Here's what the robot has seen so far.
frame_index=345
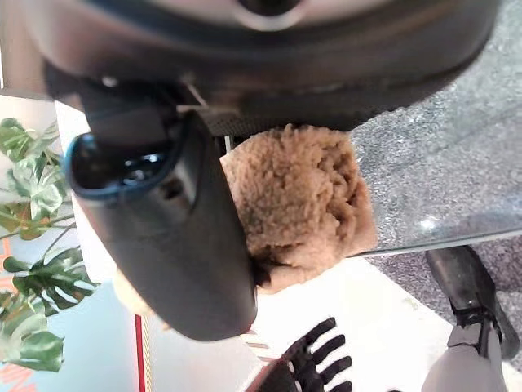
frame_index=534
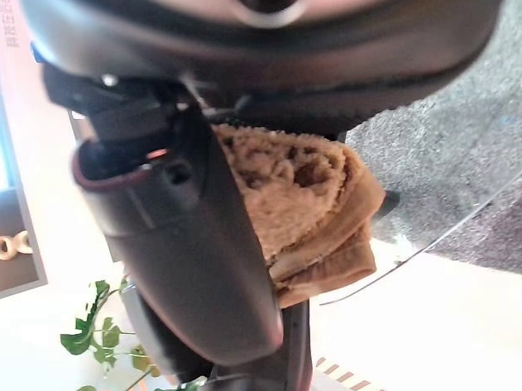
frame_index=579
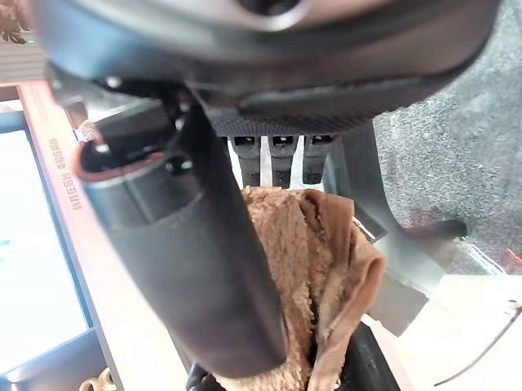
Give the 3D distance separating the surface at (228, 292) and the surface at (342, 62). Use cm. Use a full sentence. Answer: The actual distance between the surface at (228, 292) and the surface at (342, 62) is close to 6 centimeters.
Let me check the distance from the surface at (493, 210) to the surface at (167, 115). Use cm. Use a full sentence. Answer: In the real scene, the surface at (493, 210) and the surface at (167, 115) are separated by 64 centimeters, point to point.
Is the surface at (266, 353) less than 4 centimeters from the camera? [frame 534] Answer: no
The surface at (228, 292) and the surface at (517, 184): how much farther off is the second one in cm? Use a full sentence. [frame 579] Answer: The depth offset of the surface at (517, 184) relative to the surface at (228, 292) is 37 centimeters.
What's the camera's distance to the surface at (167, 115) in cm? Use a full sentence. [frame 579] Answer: Relative to the camera, the surface at (167, 115) sits at a depth of 5 centimeters.
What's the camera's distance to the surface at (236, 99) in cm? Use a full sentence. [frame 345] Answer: The surface at (236, 99) sits 6 centimeters from the camera.
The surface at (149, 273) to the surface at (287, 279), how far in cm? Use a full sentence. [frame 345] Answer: The actual distance between the surface at (149, 273) and the surface at (287, 279) is close to 5 centimeters.
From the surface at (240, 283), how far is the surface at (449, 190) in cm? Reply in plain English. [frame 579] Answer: Straight-line distance, the surface at (240, 283) to the surface at (449, 190): 62 centimeters.
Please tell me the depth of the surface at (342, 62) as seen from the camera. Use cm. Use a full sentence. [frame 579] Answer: Relative to the camera, the surface at (342, 62) sits at a depth of 4 centimeters.
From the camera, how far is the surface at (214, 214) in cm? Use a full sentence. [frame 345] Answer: Looking through the camera, the surface at (214, 214) is about 6 centimeters away.
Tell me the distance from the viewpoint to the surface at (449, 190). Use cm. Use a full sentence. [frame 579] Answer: From where the picture was taken, the surface at (449, 190) is about 53 centimeters away.
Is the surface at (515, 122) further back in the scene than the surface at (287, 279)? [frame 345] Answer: yes
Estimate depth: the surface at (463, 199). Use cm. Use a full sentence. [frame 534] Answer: From the lens, the surface at (463, 199) is about 49 centimeters away.
